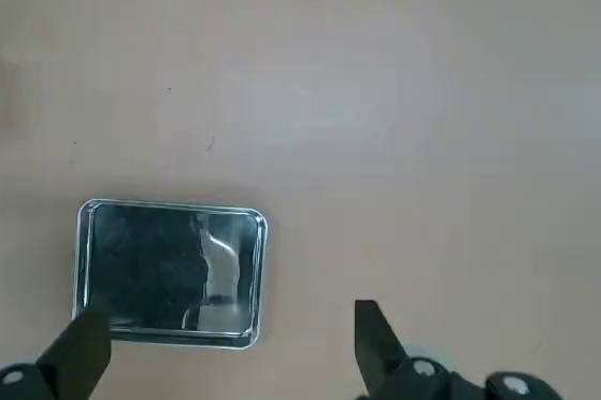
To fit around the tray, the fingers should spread 264mm.
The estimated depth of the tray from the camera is 593mm.
